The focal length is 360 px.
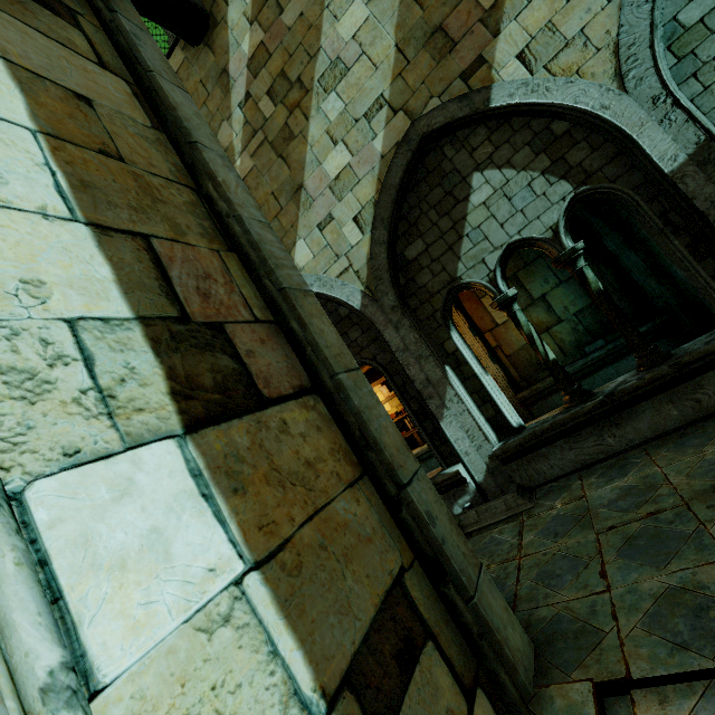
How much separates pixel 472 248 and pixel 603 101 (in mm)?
2253

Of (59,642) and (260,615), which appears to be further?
(260,615)

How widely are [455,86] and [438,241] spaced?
2.21 m

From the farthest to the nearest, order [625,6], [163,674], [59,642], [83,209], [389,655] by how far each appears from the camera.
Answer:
[625,6], [83,209], [389,655], [163,674], [59,642]

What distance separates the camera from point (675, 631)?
7.23ft

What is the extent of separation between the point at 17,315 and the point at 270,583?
1560mm

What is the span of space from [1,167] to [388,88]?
565 cm

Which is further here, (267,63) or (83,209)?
(267,63)

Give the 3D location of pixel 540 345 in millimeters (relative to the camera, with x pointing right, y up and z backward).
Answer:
(2609, 168, -5105)

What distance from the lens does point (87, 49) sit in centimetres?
301

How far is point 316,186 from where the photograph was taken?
256 inches

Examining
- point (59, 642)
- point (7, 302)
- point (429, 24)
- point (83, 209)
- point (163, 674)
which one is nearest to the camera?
point (59, 642)

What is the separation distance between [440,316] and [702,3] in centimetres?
454

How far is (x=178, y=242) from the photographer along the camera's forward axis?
2473 millimetres

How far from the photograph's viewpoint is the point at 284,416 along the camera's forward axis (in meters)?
2.29

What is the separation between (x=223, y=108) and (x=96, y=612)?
8732mm

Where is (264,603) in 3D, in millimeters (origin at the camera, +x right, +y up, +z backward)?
(-402, -1063, -1542)

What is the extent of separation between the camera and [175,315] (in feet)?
6.84

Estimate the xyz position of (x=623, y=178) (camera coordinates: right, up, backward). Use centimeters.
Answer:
(337, 227, -453)

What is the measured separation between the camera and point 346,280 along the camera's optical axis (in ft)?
21.0

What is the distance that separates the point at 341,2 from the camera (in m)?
5.94

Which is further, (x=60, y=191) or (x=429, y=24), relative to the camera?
(x=429, y=24)

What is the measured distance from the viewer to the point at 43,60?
249 cm
